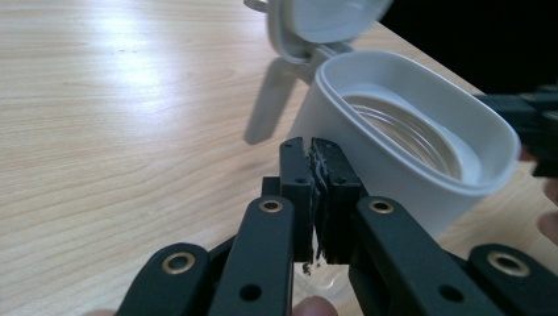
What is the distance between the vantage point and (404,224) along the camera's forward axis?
65 millimetres

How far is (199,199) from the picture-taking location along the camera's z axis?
17.3 centimetres

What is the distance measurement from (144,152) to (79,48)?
13.3 centimetres

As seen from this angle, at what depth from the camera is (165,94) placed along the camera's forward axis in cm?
23.1

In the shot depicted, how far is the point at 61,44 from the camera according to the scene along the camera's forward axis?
23.8 cm

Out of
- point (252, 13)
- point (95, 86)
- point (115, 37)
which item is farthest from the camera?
point (252, 13)

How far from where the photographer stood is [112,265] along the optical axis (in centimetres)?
13.5

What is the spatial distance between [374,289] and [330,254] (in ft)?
0.06

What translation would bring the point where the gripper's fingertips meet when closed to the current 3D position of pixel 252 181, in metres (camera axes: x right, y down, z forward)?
(-0.028, 0.014, 0.083)

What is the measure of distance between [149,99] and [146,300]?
7.86 inches

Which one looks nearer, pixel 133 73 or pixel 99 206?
pixel 99 206

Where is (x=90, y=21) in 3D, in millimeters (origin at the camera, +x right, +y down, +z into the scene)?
(-182, -131, 272)

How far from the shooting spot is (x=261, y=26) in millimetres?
378

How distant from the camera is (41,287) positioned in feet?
0.40

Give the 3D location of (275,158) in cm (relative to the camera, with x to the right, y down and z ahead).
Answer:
(-0.3, 0.0, 21.5)

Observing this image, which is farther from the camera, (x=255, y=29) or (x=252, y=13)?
(x=252, y=13)

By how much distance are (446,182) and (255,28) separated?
13.71 inches

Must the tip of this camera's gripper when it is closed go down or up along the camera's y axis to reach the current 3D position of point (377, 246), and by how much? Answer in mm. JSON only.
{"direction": "down", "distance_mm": 17}

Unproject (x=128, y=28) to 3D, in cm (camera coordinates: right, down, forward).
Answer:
(-15.1, -13.0, 28.3)

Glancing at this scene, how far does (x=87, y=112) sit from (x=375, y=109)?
7.37 inches

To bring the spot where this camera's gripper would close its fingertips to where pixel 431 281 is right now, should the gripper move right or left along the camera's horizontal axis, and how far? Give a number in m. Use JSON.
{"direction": "right", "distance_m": 0.017}

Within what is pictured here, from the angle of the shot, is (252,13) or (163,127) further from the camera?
(252,13)

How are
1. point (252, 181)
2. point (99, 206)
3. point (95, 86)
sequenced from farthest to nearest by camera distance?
point (95, 86), point (252, 181), point (99, 206)

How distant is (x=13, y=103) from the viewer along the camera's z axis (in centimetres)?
18.3

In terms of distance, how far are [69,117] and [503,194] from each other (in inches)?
14.25

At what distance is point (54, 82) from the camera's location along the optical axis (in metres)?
0.20

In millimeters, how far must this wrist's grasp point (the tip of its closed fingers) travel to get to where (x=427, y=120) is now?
62
